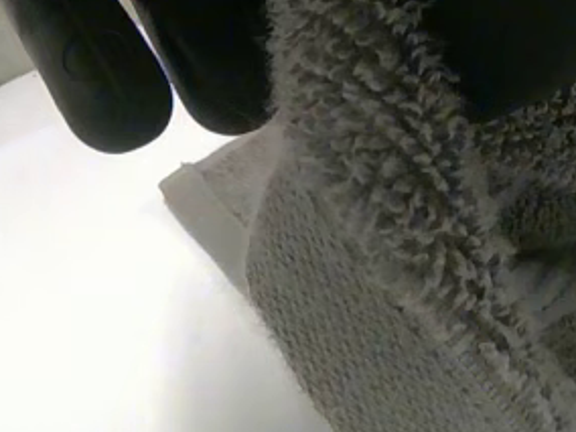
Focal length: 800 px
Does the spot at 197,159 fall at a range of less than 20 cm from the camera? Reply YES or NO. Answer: NO
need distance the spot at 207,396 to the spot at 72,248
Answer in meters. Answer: around 0.155 m
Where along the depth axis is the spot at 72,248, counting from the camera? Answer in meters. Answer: around 0.394 m
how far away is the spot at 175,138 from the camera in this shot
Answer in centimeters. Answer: around 44.4 cm
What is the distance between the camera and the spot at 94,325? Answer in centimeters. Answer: around 32.9 cm
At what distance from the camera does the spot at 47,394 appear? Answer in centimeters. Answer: around 30.7 cm
